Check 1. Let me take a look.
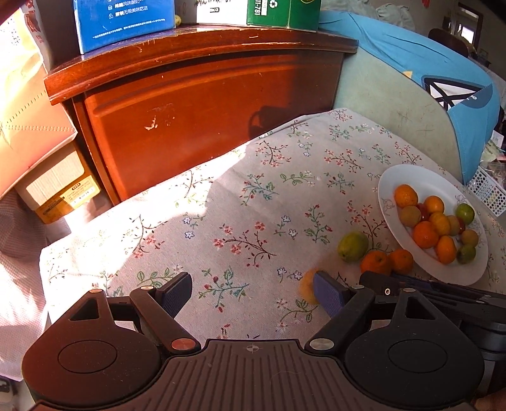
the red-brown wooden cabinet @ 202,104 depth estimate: 0.253 m
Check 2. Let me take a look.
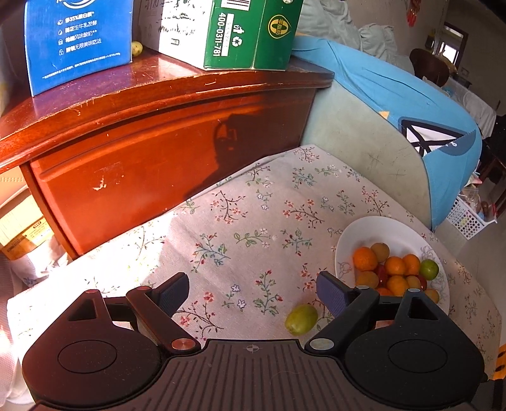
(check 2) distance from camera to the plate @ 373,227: 0.315 m
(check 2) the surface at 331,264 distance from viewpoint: 0.278 m
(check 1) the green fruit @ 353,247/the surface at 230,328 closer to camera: the surface at 230,328
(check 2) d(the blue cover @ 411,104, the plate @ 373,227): 0.211 m
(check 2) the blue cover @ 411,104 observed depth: 0.281 m
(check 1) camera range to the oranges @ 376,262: 0.194 m
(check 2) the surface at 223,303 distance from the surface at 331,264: 0.140 m
